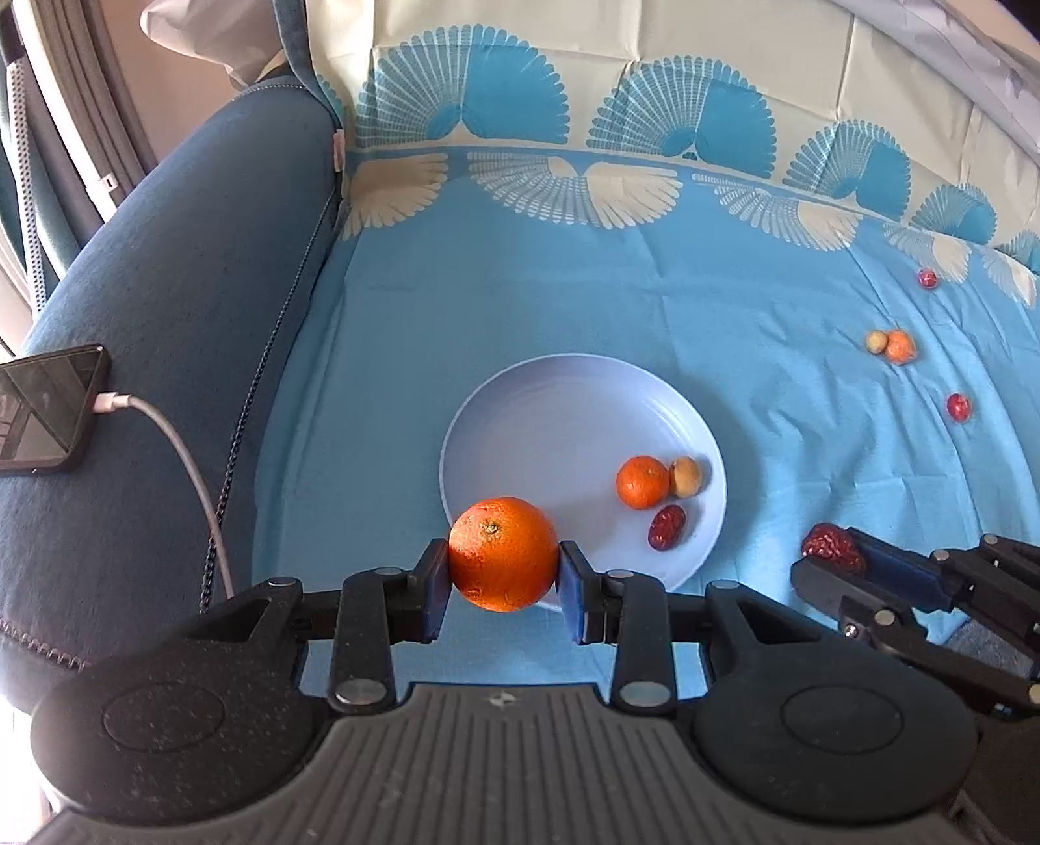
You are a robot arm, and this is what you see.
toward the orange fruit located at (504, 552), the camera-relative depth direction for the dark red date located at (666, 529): closer
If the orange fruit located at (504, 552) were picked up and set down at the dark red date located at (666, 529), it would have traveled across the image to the right.
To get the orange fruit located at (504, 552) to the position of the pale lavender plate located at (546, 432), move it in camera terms 3.0 cm to the right, 3.5 cm up and 21.6 cm forward.
